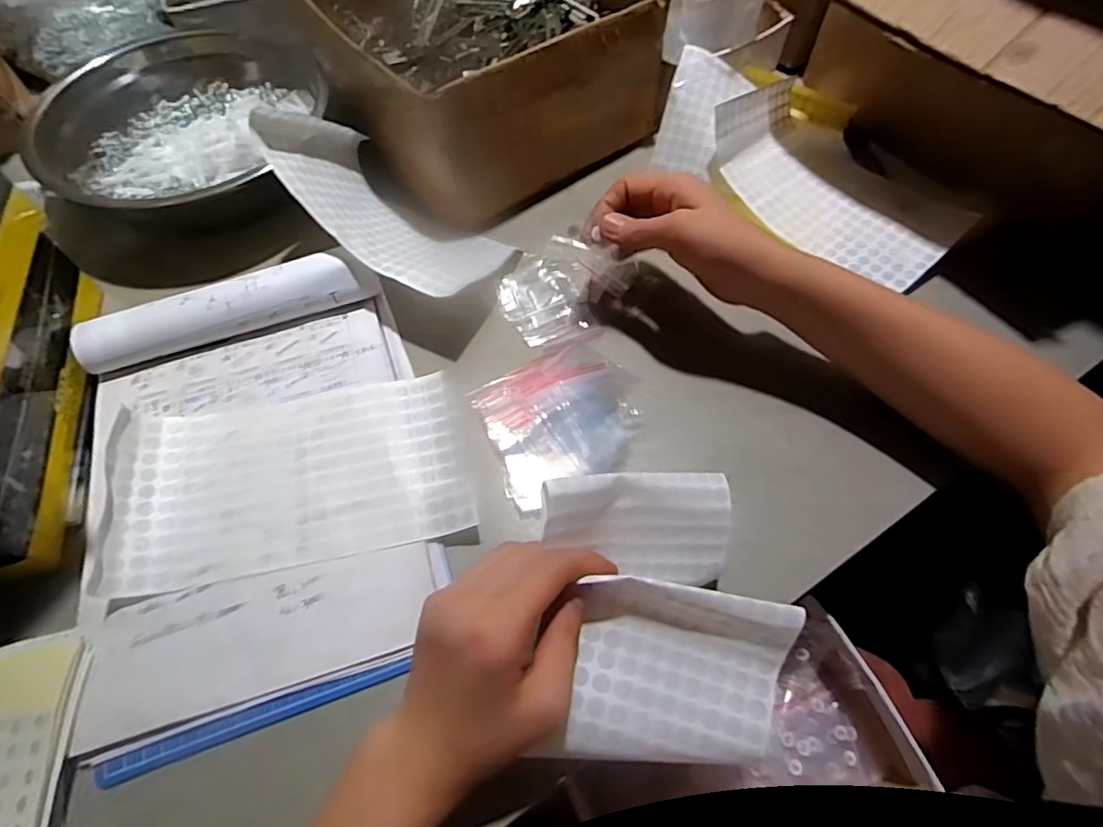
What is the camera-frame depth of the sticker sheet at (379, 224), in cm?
45.9
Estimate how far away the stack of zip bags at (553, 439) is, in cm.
41.7
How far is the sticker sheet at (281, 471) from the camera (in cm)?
38.2
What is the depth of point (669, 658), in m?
0.272
